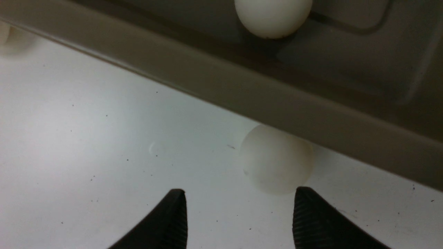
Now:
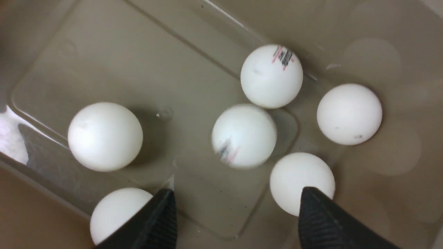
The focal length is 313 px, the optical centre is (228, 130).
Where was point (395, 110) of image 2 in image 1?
out of view
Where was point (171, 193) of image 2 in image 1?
on the gripper
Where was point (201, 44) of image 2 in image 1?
out of view
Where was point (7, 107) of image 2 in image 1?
out of view
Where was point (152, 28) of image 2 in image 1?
out of view
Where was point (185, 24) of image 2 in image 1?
out of view
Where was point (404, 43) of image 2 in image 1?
out of view
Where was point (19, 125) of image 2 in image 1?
out of view
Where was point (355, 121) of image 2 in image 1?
out of view
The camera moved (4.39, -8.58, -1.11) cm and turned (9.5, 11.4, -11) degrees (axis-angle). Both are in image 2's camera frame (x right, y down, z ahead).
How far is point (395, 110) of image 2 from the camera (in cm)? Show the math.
Match in image 1: out of view, so can't triangulate
Estimated depth ~ 20.7 cm
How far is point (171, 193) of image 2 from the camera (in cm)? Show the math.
Match in image 1: it moves with the camera, so can't triangulate
Estimated depth ~ 11.0 cm
